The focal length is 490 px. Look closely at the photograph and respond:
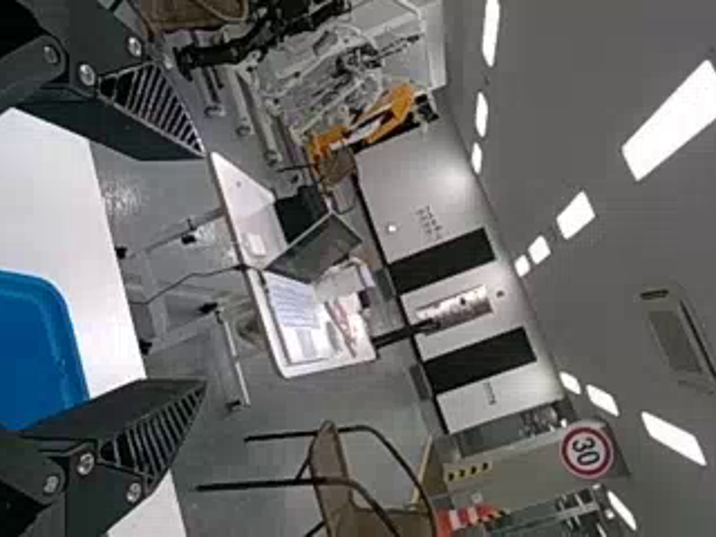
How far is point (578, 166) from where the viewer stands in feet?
15.096

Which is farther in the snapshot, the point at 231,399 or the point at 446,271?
the point at 446,271

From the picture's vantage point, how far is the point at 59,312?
14.71 inches

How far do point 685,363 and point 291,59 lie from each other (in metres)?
4.736

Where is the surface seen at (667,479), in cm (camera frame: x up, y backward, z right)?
(-238.1, -532.9, 348.6)

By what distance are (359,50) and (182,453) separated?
3579 mm

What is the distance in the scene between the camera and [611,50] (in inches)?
126.99

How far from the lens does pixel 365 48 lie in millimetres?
4219

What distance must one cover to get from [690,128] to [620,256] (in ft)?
6.649

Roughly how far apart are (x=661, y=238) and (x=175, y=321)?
337.6 centimetres

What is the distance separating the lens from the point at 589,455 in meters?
4.314

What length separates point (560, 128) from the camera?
4.637 m

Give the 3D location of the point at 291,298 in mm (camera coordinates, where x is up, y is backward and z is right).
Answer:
(-82, -1337, -179)

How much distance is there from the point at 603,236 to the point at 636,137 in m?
1.622

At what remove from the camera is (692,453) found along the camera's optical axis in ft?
14.153

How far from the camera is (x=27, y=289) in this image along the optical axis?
0.357m

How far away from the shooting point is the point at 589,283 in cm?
550.1

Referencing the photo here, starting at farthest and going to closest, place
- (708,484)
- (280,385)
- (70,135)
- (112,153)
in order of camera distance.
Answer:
(708,484)
(280,385)
(112,153)
(70,135)

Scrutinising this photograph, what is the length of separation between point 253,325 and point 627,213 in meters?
3.535

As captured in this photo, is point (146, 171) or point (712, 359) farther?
point (712, 359)

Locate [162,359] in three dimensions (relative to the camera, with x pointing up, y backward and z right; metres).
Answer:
(-0.353, -1.910, -0.760)

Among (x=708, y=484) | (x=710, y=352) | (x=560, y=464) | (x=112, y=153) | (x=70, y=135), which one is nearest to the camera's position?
(x=70, y=135)

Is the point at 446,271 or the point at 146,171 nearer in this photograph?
the point at 146,171
